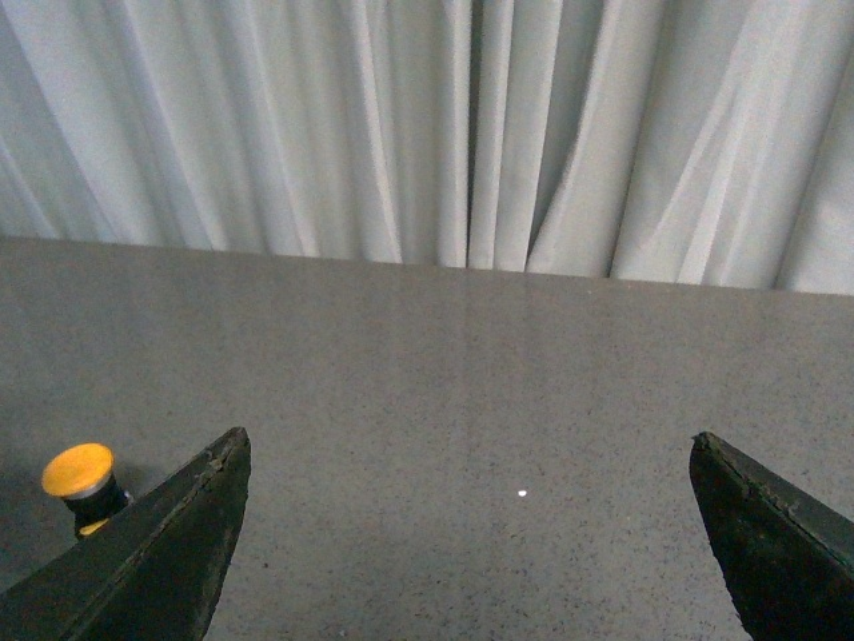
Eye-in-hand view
* **Up/down to aim the jaws at the domed yellow cap at (82, 466) (camera frame):** down
* **the domed yellow cap at (82, 466) along-axis offset from fingertips:** 15 cm
* **L/R offset from the gripper to the domed yellow cap at (82, 466):** left 21 cm
